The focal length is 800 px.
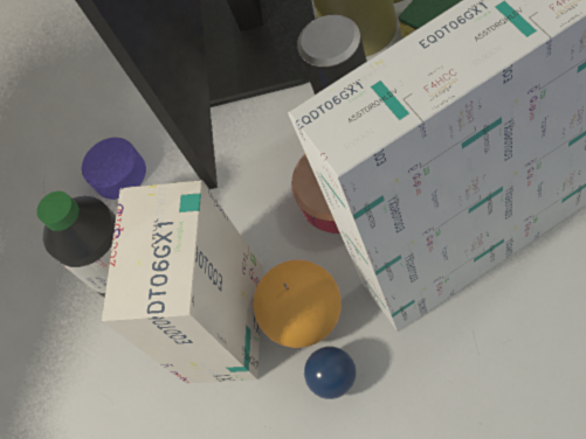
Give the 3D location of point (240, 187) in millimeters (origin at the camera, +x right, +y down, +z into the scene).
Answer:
(-51, -31, 774)

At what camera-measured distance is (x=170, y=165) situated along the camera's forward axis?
0.806 m

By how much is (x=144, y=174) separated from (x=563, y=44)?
463 mm

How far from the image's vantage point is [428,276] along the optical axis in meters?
0.615

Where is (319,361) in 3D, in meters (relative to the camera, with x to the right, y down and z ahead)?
(0.021, 0.112, 0.632)

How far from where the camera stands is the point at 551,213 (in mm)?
652

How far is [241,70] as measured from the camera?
0.826 metres

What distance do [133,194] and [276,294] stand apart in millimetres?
138

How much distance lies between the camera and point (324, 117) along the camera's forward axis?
460 mm

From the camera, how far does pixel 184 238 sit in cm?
56.9

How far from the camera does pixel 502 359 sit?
639 mm

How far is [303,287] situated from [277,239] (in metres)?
0.110

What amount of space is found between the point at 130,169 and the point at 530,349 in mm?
407

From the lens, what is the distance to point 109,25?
1.453 ft

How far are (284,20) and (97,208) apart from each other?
0.300m

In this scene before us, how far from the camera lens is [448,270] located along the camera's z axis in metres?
0.627

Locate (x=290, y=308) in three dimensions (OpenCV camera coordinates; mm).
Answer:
(-2, 71, 633)
